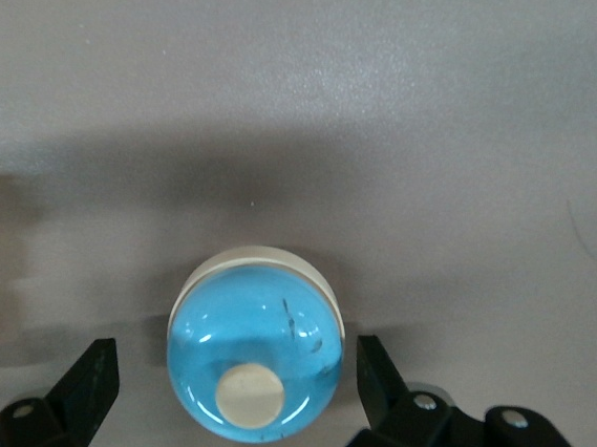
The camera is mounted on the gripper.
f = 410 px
From the camera, how far is the blue bell at (x=256, y=353), in cm? Round it.
12 cm
